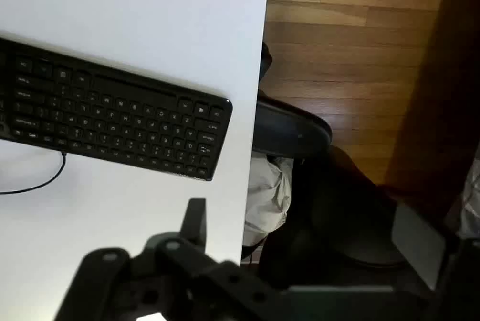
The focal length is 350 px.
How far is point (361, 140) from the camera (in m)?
1.427
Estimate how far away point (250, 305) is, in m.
0.080
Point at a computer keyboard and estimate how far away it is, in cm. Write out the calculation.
Position in the image: (115, 108)
Opposite edges: (55, 150), (79, 59)
Span in the image = √((79 − 55)² + (150 − 59)²) = 94 px
Real span ≈ 13.7 cm
Depth = focal length × real span / span in the image = 350 × 13.7 / 94 = 51.0 cm
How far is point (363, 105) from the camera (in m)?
1.347
